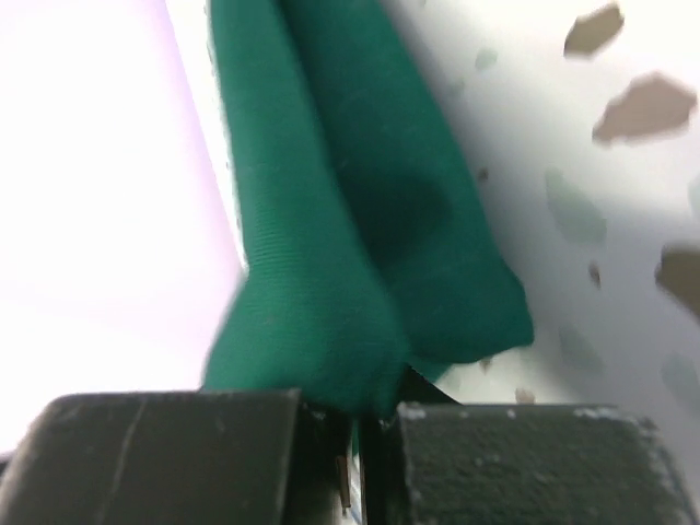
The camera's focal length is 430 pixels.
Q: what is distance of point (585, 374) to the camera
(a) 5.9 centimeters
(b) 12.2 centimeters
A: b
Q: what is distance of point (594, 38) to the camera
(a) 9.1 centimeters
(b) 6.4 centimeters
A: a
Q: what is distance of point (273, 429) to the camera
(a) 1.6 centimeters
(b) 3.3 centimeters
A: b
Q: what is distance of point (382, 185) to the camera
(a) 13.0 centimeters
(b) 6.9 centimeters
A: a
